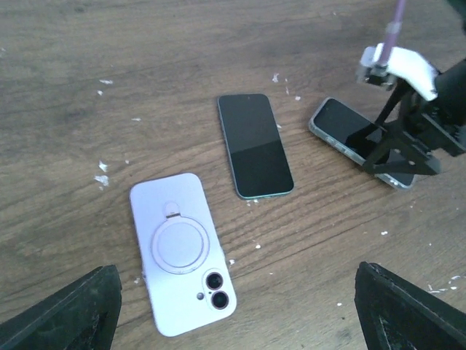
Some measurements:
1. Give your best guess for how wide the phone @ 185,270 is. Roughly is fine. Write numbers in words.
Seventy-six millimetres.
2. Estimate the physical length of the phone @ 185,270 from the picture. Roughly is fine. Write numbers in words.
One hundred fifty millimetres.
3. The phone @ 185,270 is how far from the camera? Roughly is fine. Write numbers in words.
Two hundred seventy-one millimetres.
